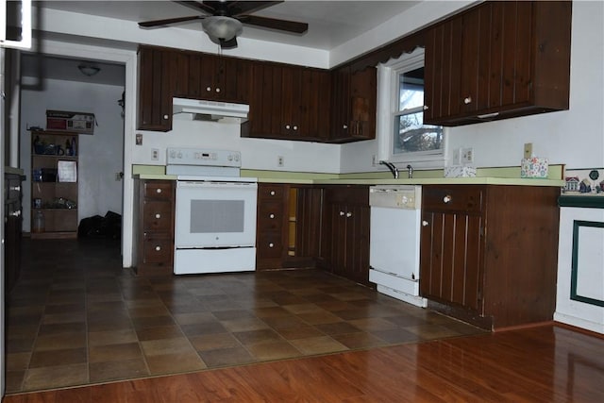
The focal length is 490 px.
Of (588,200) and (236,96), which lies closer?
(588,200)

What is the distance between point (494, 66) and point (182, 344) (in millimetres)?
2584

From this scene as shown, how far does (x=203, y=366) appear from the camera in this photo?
7.22 ft

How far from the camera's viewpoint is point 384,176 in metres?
4.83

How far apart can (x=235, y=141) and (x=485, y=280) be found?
10.6 feet

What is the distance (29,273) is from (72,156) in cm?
376

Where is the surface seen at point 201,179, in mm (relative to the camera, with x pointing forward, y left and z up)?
(4449, 910, 197)

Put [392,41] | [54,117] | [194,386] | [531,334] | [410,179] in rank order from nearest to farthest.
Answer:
[194,386] < [531,334] < [410,179] < [392,41] < [54,117]

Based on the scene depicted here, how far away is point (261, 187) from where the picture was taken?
477cm

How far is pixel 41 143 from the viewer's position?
754cm

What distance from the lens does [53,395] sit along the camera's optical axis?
73.5 inches

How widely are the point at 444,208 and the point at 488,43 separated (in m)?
1.15

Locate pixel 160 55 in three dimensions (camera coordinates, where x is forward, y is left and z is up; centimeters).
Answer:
(473, 136, 141)

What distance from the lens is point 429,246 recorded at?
10.9ft

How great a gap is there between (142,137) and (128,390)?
11.1ft

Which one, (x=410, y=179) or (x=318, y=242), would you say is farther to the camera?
(x=318, y=242)

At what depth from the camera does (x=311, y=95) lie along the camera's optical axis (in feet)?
17.6

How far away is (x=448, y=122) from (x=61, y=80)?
20.9 feet

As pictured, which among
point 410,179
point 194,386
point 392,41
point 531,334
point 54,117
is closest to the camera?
point 194,386

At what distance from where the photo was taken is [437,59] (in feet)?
12.4

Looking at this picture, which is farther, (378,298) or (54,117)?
(54,117)

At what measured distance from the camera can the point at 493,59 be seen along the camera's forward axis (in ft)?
10.7

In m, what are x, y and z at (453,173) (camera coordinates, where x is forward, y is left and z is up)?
(3.42, -1.06, 0.20)
